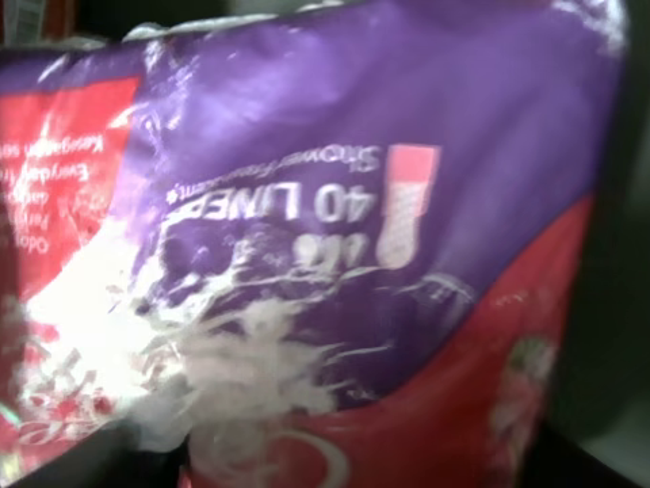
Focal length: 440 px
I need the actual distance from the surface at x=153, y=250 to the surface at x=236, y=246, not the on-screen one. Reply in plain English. The Euclidean distance from the surface at x=153, y=250 to the surface at x=236, y=246 measures 0.6 inches.
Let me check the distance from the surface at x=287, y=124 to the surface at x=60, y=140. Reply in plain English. The distance of the surface at x=287, y=124 from the surface at x=60, y=140 is about 1.7 inches.
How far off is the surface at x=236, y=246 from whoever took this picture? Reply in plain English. The surface at x=236, y=246 lies at roughly 2.8 inches from the camera.
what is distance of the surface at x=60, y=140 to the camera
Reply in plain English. From the look of it, the surface at x=60, y=140 is 3.2 inches from the camera.
